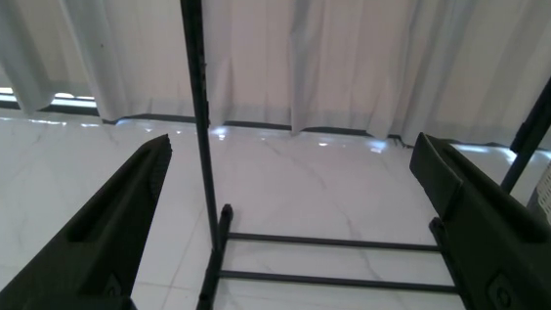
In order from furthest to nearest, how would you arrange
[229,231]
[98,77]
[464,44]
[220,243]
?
[98,77], [464,44], [229,231], [220,243]

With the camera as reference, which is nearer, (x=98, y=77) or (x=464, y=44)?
(x=464, y=44)

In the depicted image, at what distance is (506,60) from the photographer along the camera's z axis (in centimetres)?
132.1

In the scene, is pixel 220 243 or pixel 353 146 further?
pixel 353 146

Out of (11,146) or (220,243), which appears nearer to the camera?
(220,243)

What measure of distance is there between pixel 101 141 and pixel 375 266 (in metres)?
1.29

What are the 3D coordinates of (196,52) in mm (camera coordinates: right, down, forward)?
(-123, -161, 492)

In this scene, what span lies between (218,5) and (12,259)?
3.834 ft

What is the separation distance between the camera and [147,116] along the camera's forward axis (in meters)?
1.63

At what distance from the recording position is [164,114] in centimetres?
162.9

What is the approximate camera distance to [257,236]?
3.376 feet

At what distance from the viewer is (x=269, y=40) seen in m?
1.40

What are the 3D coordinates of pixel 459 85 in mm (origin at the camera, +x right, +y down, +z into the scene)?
(809, -305, 1401)

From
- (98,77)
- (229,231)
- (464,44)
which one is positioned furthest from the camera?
(98,77)

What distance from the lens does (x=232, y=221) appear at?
1.09 m

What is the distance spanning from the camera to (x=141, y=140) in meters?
1.47

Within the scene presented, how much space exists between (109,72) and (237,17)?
67.9cm

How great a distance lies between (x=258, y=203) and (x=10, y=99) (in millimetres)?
1533

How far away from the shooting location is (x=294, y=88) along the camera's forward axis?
145.2 centimetres

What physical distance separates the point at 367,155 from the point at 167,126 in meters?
0.99

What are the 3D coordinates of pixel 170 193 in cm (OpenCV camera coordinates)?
(-40.1, 14.6, 119.8)

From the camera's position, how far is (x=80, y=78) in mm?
1572

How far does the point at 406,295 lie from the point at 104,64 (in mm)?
1537
